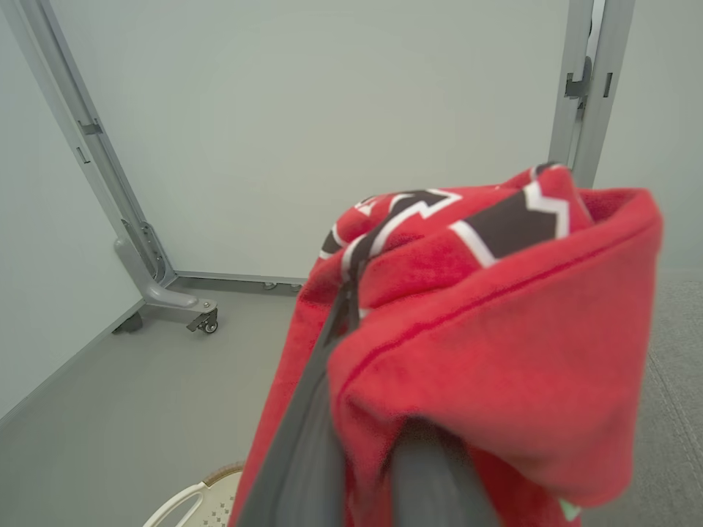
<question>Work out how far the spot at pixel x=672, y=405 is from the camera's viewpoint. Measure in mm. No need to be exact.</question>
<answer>265</answer>
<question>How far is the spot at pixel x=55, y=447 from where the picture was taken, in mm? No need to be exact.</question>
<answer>698</answer>
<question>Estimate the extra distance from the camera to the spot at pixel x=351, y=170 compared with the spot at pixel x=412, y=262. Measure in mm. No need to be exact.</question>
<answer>647</answer>
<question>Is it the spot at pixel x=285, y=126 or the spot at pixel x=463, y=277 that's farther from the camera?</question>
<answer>spot at pixel x=285, y=126</answer>
